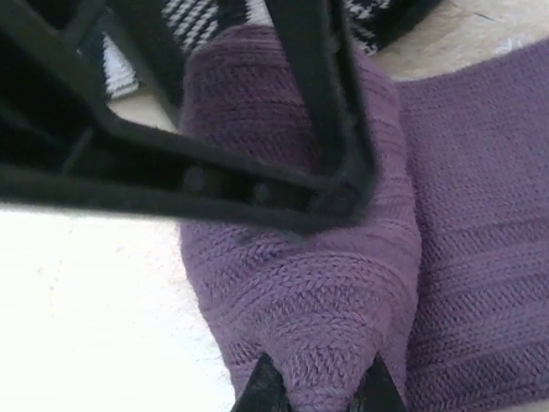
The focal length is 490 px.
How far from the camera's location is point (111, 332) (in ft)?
0.434

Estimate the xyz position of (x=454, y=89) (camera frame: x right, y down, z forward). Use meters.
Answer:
(0.048, -0.031, 0.125)

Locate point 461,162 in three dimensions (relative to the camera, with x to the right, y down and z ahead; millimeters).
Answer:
(45, -10, 114)

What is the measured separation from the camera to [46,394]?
13.1 centimetres

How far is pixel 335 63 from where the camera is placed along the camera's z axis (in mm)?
82

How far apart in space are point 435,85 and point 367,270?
0.069 meters

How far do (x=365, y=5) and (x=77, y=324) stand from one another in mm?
115

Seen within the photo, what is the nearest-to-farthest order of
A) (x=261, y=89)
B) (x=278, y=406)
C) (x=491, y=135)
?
(x=278, y=406)
(x=261, y=89)
(x=491, y=135)

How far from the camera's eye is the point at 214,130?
3.45 inches

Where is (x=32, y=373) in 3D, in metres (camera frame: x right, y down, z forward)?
(-0.064, 0.045, 0.134)

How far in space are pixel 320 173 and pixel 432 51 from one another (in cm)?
7.0

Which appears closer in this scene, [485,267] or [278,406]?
[278,406]

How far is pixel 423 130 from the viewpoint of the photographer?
0.396 ft

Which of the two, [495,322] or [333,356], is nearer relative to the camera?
[333,356]

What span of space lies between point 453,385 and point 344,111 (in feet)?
0.200

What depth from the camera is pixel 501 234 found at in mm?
105

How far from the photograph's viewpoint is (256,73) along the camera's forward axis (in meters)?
0.087

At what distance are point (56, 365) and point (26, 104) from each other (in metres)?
0.106

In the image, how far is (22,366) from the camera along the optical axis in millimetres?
136

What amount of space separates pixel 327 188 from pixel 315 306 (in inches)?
0.81

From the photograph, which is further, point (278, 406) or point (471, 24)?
point (471, 24)

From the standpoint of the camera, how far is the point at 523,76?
12.1cm

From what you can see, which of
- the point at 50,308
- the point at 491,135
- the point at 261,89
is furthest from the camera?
the point at 50,308
